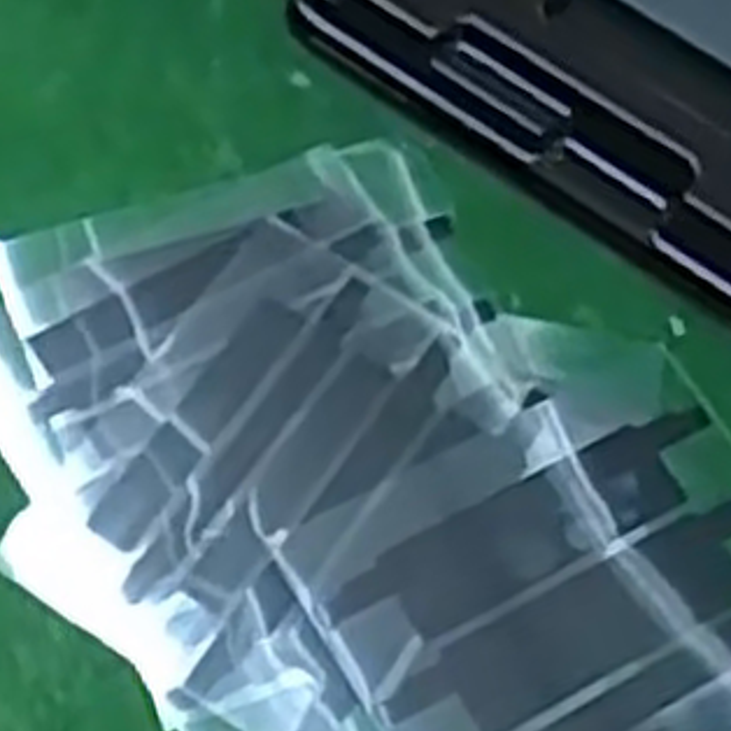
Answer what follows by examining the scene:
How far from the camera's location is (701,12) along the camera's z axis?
32.8 cm

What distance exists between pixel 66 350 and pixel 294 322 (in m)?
0.040

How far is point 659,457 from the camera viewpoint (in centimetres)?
29.5

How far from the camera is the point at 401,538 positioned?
282 mm

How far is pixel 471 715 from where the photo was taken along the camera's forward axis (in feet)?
0.881

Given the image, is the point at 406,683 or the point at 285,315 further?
the point at 285,315

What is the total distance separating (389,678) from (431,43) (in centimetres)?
11.8

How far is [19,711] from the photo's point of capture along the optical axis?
261 mm

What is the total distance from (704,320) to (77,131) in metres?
0.119

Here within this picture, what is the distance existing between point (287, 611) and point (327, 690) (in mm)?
15

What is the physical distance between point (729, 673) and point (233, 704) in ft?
0.268

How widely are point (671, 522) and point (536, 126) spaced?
7.7 centimetres

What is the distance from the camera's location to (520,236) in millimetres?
314

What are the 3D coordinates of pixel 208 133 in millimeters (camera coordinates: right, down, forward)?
(-29, -43, 319)

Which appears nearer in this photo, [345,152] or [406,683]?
[406,683]

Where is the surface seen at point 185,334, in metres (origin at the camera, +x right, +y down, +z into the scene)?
(-0.031, -0.005, 0.296)

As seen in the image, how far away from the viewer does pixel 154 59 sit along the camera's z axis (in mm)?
325

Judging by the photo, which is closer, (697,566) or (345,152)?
(697,566)

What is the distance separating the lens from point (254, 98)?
1.066ft

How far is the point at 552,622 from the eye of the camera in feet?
0.913

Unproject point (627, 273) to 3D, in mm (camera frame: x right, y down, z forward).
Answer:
(48, -17, 311)
